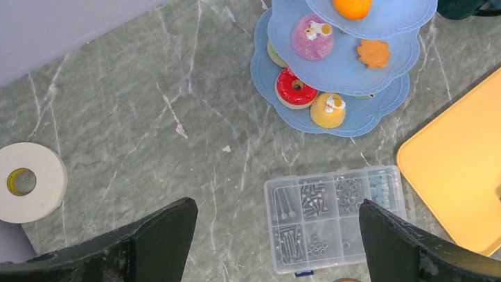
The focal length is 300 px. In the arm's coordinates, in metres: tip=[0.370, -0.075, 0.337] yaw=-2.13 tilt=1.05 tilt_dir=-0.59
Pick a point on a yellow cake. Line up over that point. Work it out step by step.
Yellow cake: pixel (328, 110)
Spot straight below the gripper: (275, 212)
Offset right in the image ≈ 0.076 m
Offset up in the image ≈ 0.152 m
Image right, in the arm's axes = (cos(yaw), sin(yaw)) = (cos(-2.13), sin(-2.13)) = (-0.531, -0.848)
Image up, in the arm's axes = (-sin(yaw), cos(yaw)) = (0.848, -0.531)
Move = offset right * image right + offset up * image up = 0.076 * (-0.531, -0.848) + 0.152 * (0.848, -0.531) = (0.089, -0.145) m
New position = tip + move = (0.370, -0.075) + (0.089, -0.145) = (0.459, -0.220) m
Distance to move = sqrt(0.089^2 + (-0.145)^2) = 0.170 m
Lined up already (within 0.02 m)? 0.170 >= 0.02, so no
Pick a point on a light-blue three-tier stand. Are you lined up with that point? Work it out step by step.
Light-blue three-tier stand: pixel (267, 69)
Spot straight below the gripper: (275, 212)
Offset right in the image ≈ -0.018 m
Offset up in the image ≈ 0.230 m
Image right, in the arm's axes = (cos(yaw), sin(yaw)) = (cos(-2.13), sin(-2.13)) = (-0.531, -0.848)
Image up, in the arm's axes = (-sin(yaw), cos(yaw)) = (0.848, -0.531)
Move = offset right * image right + offset up * image up = -0.018 * (-0.531, -0.848) + 0.230 * (0.848, -0.531) = (0.205, -0.107) m
New position = tip + move = (0.370, -0.075) + (0.205, -0.107) = (0.575, -0.182) m
Distance to move = sqrt(0.205^2 + (-0.107)^2) = 0.231 m
Lined up (within 0.02 m)? 0.231 >= 0.02, so no
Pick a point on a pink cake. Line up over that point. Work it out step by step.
Pink cake: pixel (312, 36)
Spot straight below the gripper: (275, 212)
Offset right in the image ≈ 0.041 m
Offset up in the image ≈ 0.207 m
Image right, in the arm's axes = (cos(yaw), sin(yaw)) = (cos(-2.13), sin(-2.13)) = (-0.531, -0.848)
Image up, in the arm's axes = (-sin(yaw), cos(yaw)) = (0.848, -0.531)
Move = offset right * image right + offset up * image up = 0.041 * (-0.531, -0.848) + 0.207 * (0.848, -0.531) = (0.154, -0.145) m
New position = tip + move = (0.370, -0.075) + (0.154, -0.145) = (0.524, -0.220) m
Distance to move = sqrt(0.154^2 + (-0.145)^2) = 0.212 m
Lined up already (within 0.02 m)? 0.212 >= 0.02, so no
